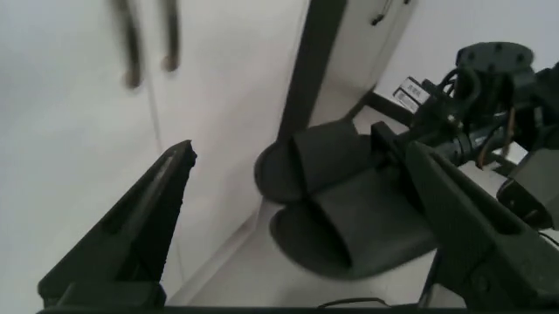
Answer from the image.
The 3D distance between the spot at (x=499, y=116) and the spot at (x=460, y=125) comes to 4 cm.
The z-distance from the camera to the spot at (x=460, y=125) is 25 cm.
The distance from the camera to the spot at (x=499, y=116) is 25 cm.
